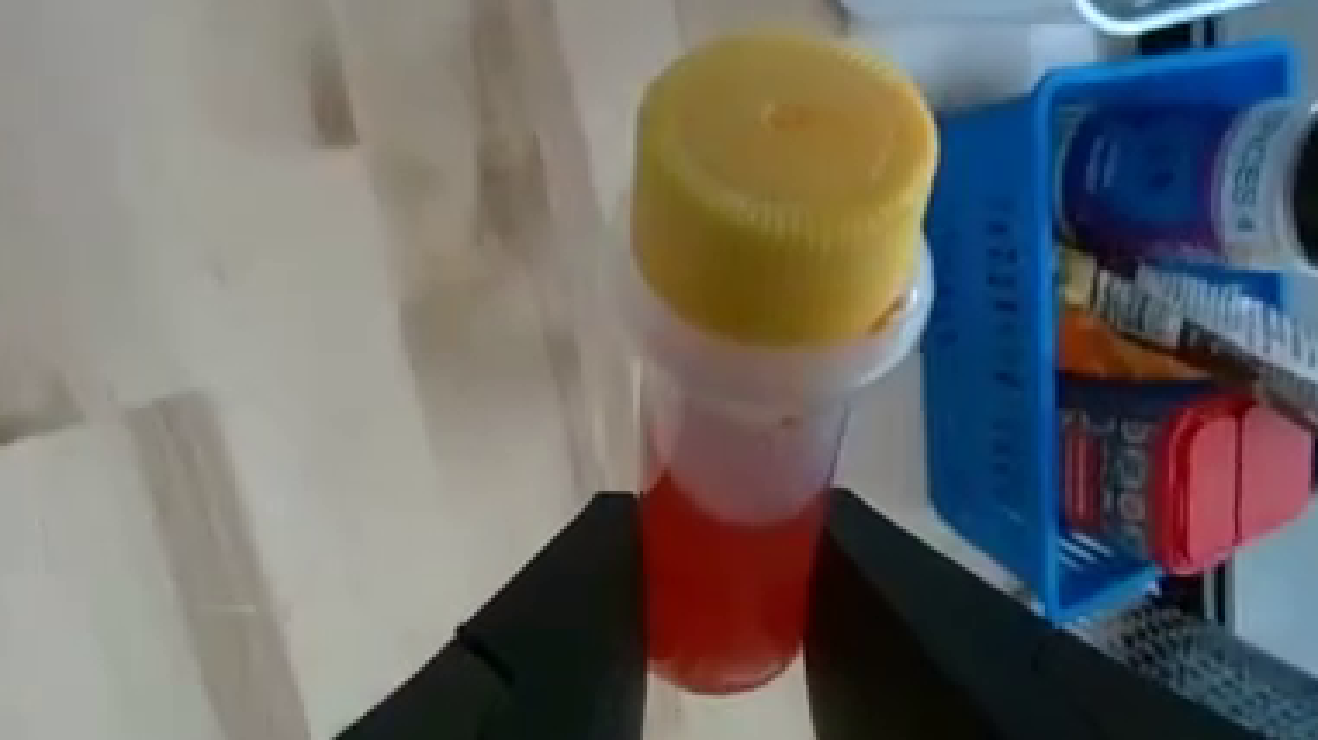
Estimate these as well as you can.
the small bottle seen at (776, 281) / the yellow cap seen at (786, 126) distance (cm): 0.8
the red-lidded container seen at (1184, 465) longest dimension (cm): 7.2
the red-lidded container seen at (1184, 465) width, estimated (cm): 5.0
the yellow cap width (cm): 1.5
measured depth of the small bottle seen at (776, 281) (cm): 5.8
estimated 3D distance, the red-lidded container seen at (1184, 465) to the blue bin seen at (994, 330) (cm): 6.0
